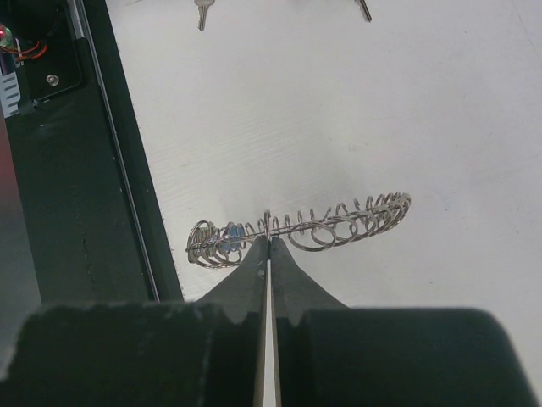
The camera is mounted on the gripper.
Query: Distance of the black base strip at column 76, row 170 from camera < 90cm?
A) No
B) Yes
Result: B
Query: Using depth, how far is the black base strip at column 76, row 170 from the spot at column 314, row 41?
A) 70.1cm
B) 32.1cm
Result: B
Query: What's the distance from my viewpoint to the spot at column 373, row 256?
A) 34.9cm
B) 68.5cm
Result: A
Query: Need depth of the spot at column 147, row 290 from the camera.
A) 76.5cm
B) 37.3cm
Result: B
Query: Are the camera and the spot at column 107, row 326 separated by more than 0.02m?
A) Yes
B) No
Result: A
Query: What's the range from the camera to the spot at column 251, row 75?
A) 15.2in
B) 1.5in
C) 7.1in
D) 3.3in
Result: A
